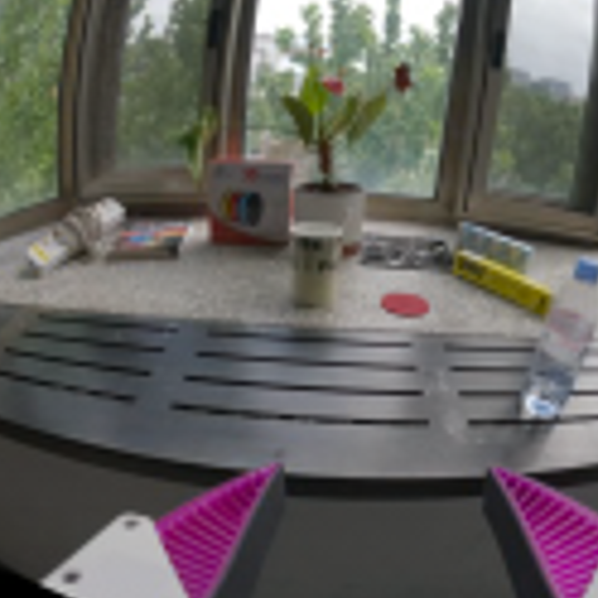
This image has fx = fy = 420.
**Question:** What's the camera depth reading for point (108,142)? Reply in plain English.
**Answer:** Roughly 127.7 centimeters.

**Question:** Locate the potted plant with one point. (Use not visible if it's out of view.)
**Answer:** (325,122)

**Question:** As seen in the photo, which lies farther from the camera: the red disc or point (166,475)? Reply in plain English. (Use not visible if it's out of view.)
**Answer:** Farther: the red disc

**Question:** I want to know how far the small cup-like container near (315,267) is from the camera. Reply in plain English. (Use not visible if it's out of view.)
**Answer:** Close to 70.4 centimeters.

